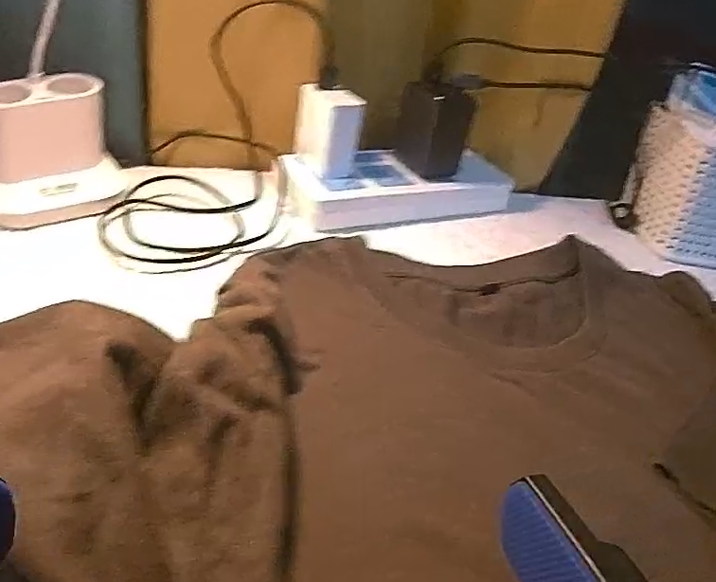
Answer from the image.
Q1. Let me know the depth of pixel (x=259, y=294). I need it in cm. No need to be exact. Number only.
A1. 27

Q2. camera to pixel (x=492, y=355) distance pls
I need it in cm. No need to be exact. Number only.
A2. 31

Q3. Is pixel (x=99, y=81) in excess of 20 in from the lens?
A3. Nope.

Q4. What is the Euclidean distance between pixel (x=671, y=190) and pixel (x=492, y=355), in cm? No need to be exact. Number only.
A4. 27

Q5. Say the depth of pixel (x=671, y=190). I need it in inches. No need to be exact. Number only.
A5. 18

